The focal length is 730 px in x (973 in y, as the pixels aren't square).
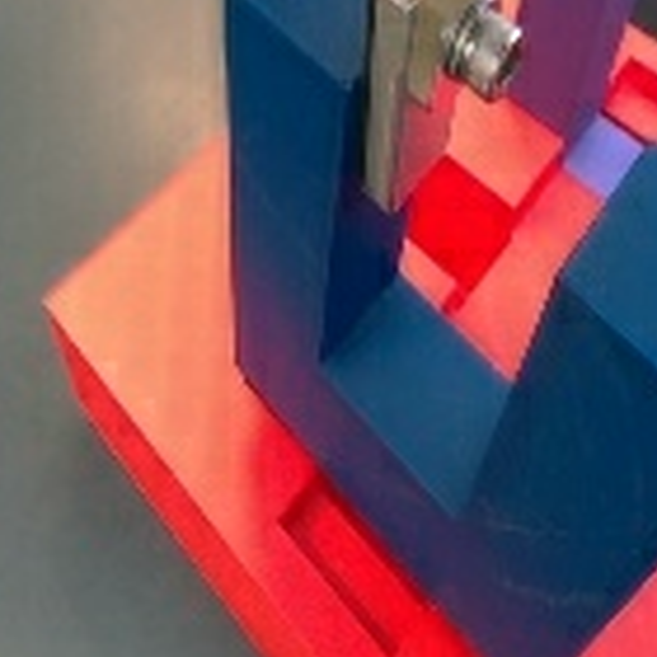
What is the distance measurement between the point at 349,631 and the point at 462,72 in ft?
0.392

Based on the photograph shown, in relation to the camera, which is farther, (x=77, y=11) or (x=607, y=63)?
(x=77, y=11)

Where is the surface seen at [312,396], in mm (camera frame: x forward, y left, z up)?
(194, 4, -13)

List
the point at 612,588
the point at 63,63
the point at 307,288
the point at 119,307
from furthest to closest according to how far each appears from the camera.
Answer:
1. the point at 63,63
2. the point at 119,307
3. the point at 307,288
4. the point at 612,588

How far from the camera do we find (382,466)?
7.23 inches

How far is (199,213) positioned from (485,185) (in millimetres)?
102

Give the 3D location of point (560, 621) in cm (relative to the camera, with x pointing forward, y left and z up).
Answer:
(15.9, -4.8, -4.6)

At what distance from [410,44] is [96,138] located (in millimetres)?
257

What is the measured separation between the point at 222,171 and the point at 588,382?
170mm

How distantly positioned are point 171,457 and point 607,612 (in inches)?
4.74

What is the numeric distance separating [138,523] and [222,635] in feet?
0.142

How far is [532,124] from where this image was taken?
276 mm

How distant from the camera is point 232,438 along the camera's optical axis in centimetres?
21.7

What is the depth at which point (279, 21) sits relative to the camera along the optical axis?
0.437 feet

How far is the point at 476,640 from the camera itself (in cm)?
18.2

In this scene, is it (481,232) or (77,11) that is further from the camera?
(77,11)

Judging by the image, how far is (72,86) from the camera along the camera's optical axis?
35.3 cm

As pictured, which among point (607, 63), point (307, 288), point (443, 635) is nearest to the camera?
point (307, 288)

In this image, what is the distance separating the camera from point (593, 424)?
4.85 inches

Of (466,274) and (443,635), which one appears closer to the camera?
(443,635)

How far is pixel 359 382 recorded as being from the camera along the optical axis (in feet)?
0.603

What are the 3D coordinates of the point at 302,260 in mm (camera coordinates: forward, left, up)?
(165, 6, 12)

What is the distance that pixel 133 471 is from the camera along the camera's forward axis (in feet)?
0.848
